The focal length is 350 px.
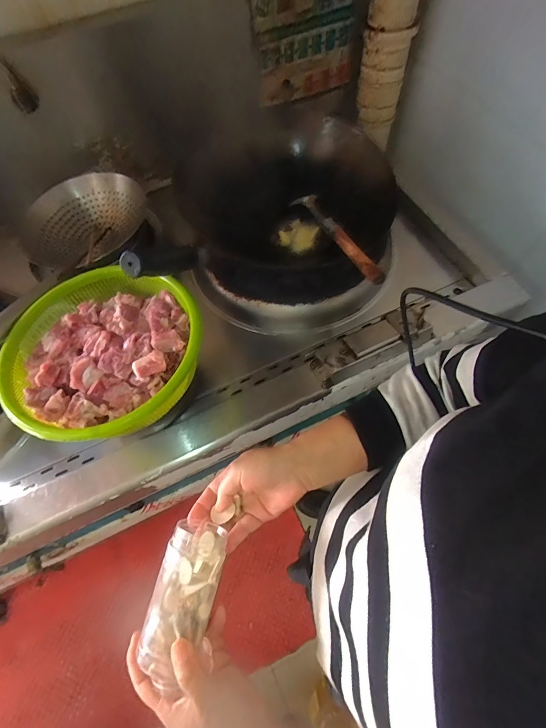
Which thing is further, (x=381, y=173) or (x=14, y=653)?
(x=14, y=653)

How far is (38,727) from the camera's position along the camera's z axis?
3.722 ft

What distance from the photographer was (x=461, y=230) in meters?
0.88

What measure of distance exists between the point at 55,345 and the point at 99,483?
0.26m

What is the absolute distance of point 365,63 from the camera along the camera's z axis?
34.27 inches

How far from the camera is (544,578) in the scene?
16.0 cm

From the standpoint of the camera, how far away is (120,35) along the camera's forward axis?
0.77 m

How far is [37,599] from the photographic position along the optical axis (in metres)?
1.24

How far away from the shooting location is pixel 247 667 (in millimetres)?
1152

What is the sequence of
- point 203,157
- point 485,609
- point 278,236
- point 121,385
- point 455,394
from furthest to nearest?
point 278,236
point 203,157
point 121,385
point 455,394
point 485,609

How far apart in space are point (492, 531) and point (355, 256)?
48.5cm

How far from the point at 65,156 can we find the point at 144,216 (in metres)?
0.21

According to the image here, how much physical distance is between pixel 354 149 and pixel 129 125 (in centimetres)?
59.6

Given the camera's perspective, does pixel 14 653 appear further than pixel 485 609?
Yes

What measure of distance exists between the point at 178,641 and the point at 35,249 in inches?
29.62

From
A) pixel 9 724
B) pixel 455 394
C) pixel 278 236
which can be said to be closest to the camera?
pixel 455 394

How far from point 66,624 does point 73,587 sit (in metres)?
0.12

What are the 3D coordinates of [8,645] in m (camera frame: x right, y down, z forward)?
(-0.907, 0.965, 1.204)

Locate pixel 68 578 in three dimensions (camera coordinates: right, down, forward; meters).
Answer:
(-0.733, 0.769, 1.257)

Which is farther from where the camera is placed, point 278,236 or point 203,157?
point 278,236

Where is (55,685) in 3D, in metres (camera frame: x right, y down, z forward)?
(-0.729, 1.079, 1.177)

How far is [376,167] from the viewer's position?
758 millimetres

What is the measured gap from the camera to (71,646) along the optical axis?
1.21 metres
